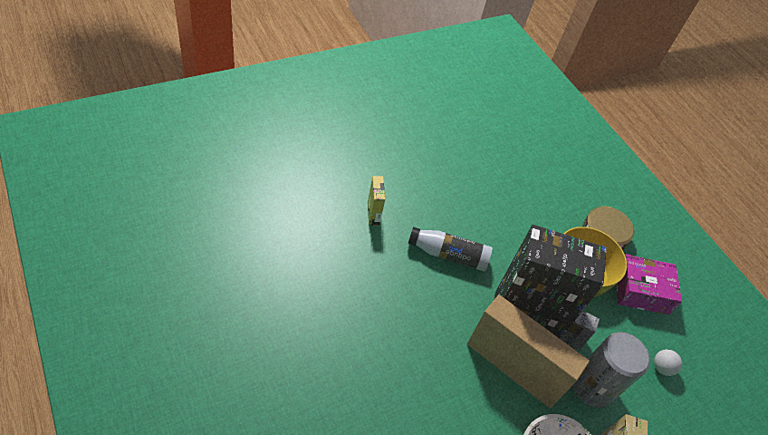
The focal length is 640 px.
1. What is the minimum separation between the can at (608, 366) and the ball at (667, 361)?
Roughly 7.5 cm.
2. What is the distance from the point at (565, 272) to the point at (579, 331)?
Roughly 15.9 cm.
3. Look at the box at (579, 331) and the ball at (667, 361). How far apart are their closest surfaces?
Roughly 10.7 cm.
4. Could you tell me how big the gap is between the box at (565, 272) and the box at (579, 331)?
Roughly 0.6 cm.
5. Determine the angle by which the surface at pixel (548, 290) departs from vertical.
Roughly 0°.
